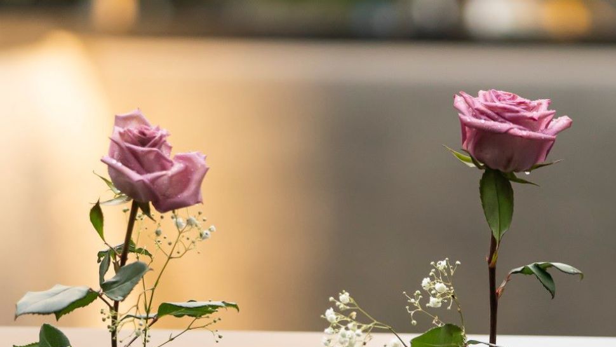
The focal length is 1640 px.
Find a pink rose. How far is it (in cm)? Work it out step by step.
Position in the image: (508, 129)
Edges: (460, 118), (554, 138)
Apparent size = sqrt((554 - 460)^2 + (138 - 118)^2) = 96 px
Actual size: about 5.1 cm
Distance = focal length * actual size / apparent size = 1640 * 5.1 / 96 = 87.1 cm
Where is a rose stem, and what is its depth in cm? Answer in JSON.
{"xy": [113, 336], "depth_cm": 92.4}
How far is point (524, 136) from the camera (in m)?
0.86
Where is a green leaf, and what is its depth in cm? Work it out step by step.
Position in the image: (193, 308)
Edges: (157, 311), (237, 305)
Apparent size = sqrt((237 - 157)^2 + (311 - 305)^2) = 80 px
Actual size: about 4.4 cm
Distance = focal length * actual size / apparent size = 1640 * 4.4 / 80 = 90.2 cm
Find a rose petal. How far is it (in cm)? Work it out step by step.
Position in the image: (180, 182)
Edges: (157, 211), (203, 154)
Apparent size = sqrt((203 - 157)^2 + (211 - 154)^2) = 73 px
Actual size: about 3.9 cm
Distance = focal length * actual size / apparent size = 1640 * 3.9 / 73 = 87.6 cm
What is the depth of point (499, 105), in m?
0.88
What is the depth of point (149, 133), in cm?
88.4
